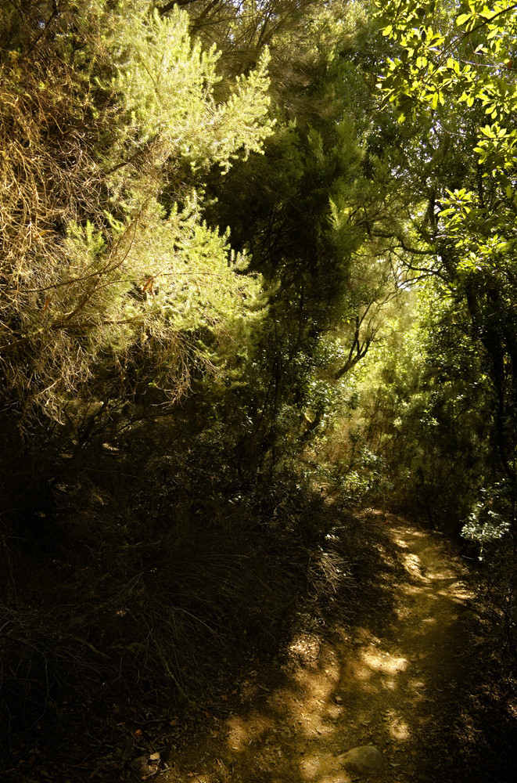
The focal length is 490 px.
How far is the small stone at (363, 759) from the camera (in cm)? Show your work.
Edges: (339, 763), (382, 757)
Real size ≈ 32.7 cm
Size in the image = √((382 - 339)² + (763 - 757)²) = 43 px
Depth = focal length · real size / size in the image = 490 · 32.7 / 43 = 372.6 cm
